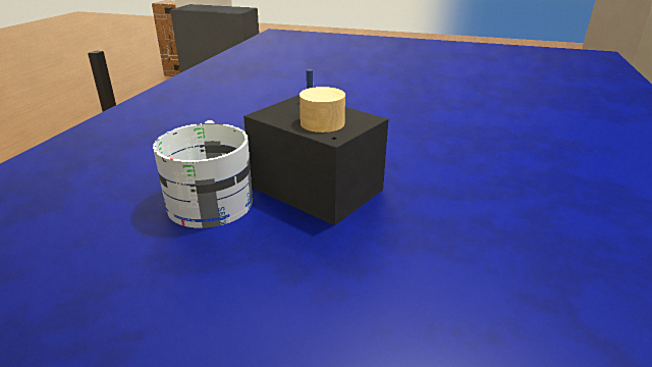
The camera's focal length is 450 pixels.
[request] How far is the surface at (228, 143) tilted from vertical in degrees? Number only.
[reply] 0
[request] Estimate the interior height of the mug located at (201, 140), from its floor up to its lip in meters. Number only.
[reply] 0.05
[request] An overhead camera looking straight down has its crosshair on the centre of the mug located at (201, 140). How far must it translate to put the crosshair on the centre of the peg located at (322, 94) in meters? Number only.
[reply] 0.10
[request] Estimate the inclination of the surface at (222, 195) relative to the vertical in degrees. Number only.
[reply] 0
